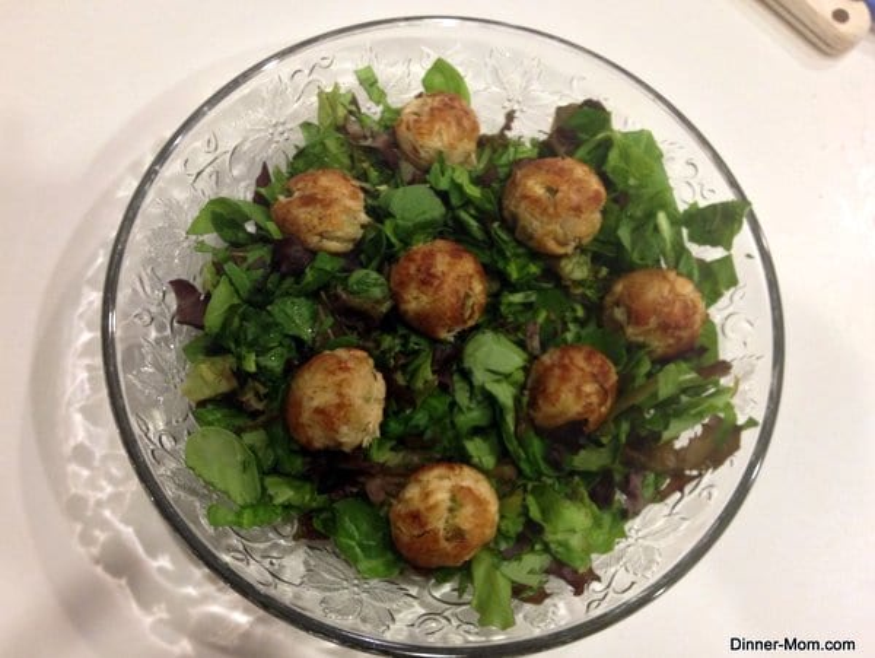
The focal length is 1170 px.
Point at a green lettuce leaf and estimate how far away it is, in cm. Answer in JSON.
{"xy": [223, 464], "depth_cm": 46.1}
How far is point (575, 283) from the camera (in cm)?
50.4
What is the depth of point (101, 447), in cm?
51.8
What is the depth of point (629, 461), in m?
0.480
